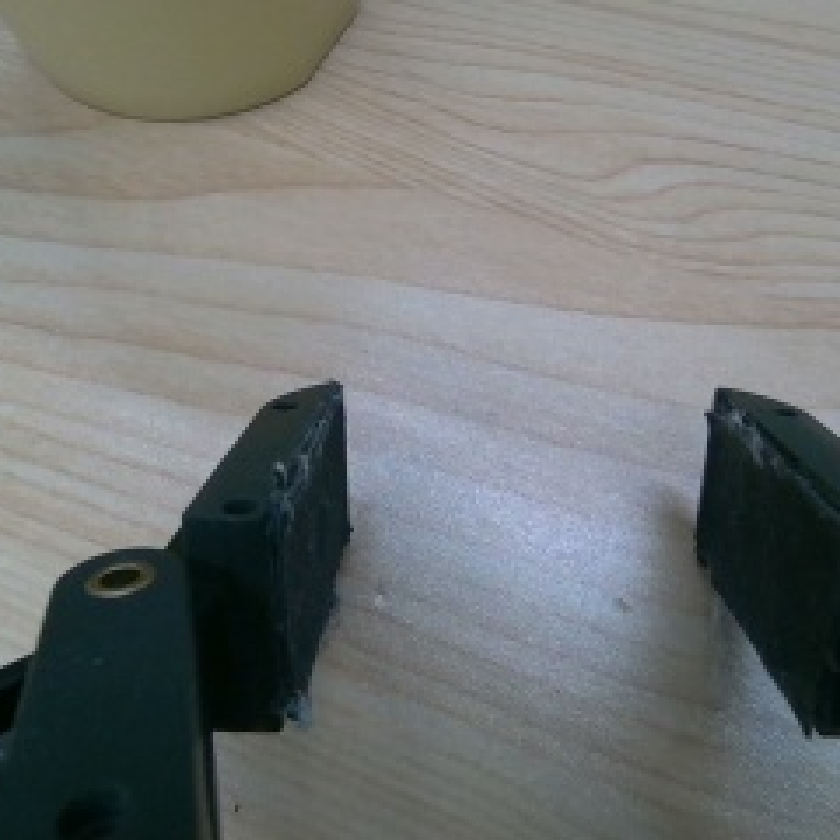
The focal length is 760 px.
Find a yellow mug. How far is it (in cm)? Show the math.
Position in the image: (152, 61)
Opposite edges: (33, 59), (323, 59)
Apparent size = 323 − 33 = 290 px
Real size ≈ 5.6 cm
Depth = focal length × real size ÷ apparent size = 760 × 5.6 ÷ 290 = 14.7 cm
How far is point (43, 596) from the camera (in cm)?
10.4
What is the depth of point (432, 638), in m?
0.102
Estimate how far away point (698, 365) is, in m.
0.124
